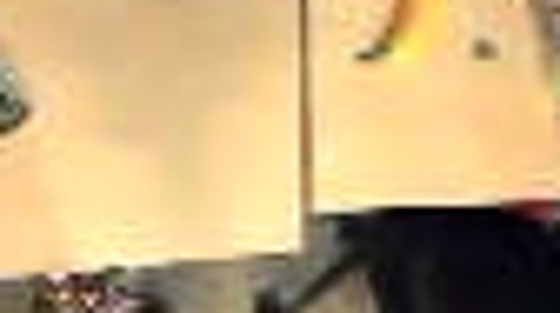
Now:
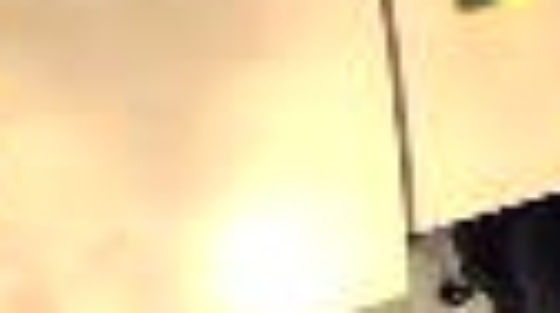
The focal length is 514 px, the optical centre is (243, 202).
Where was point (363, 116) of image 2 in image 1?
[279, 117]
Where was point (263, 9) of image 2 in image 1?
[221, 38]
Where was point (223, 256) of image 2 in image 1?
[174, 189]
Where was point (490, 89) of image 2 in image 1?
[373, 114]
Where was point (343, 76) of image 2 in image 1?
[268, 89]
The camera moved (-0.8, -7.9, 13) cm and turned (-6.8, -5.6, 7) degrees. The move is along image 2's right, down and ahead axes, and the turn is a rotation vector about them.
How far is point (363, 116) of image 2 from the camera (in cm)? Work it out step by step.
Same point in image 1: (279, 117)
Lens distortion: small
With the camera's turn undone = (279, 117) rotated by (6.8, 5.6, -7) degrees = (317, 44)
Shift in y = 44 - 116 = -72 px
Pixels from centre = 44 - 202 = -158 px
Depth = (focal length * move down - pixels from centre * move ahead) / shift = (514 * (-7.9) - (-158) * 13) / (-72) = (-4060.6 - (-2054)) / (-72) = -2006.6 / (-72) = 27.9 cm
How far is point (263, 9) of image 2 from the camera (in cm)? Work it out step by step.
Same point in image 1: (221, 38)
Lens distortion: too large to triangulate
Depth ~ 25.4 cm
